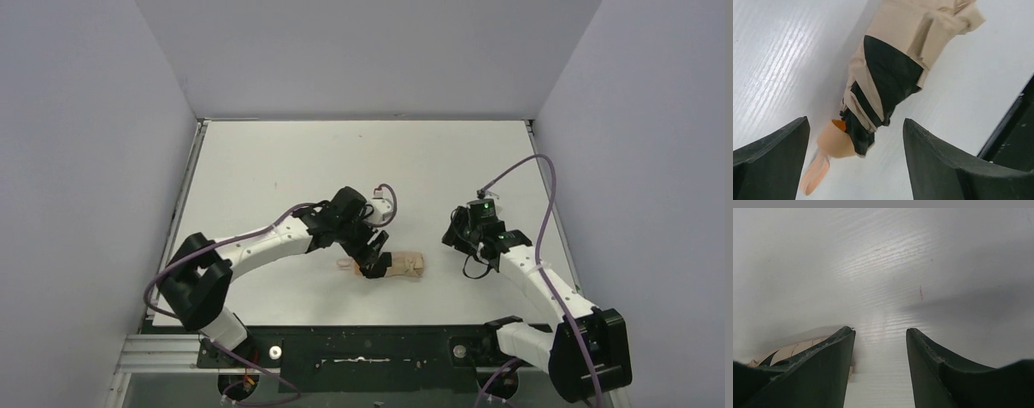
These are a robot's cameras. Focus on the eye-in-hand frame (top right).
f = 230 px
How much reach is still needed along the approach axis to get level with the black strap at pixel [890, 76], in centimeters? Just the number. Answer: 3.3
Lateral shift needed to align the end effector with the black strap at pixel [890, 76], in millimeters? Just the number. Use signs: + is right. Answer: 23
